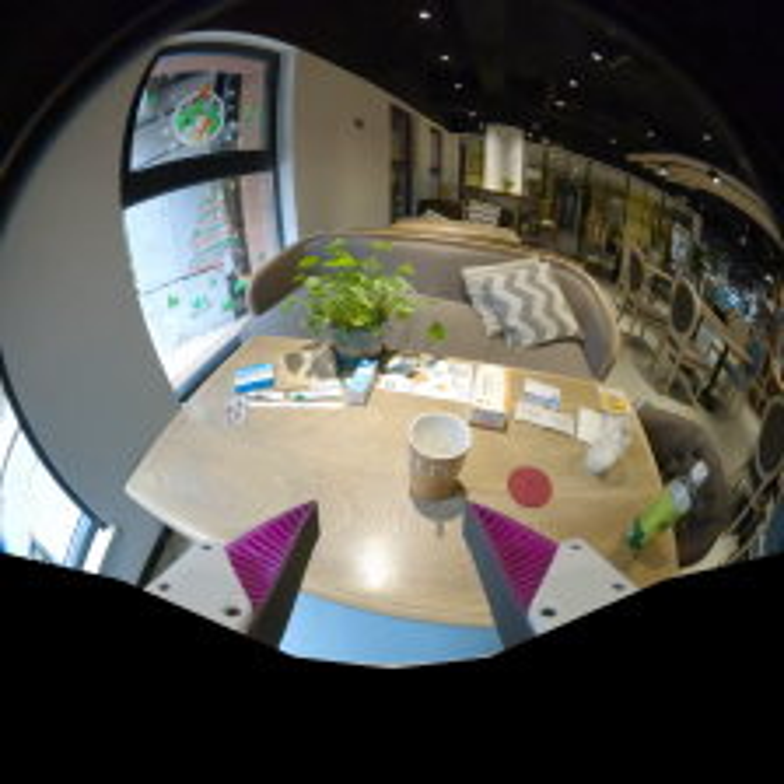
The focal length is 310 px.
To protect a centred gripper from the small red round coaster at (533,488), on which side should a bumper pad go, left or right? Right
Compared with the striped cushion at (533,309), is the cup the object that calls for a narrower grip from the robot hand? Yes
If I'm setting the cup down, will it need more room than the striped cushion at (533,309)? No
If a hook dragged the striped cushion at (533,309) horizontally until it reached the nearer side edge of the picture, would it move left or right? Right
